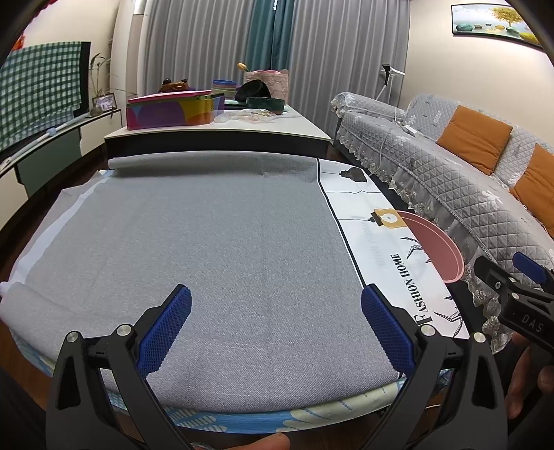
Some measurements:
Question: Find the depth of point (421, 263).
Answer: That's 27 centimeters.

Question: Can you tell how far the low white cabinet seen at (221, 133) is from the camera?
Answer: 44 centimeters, roughly.

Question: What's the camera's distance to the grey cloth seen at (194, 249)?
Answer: Estimated at 27 centimeters.

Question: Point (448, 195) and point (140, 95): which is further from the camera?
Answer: That's point (140, 95).

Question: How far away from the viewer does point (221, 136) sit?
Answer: Estimated at 44 centimeters.

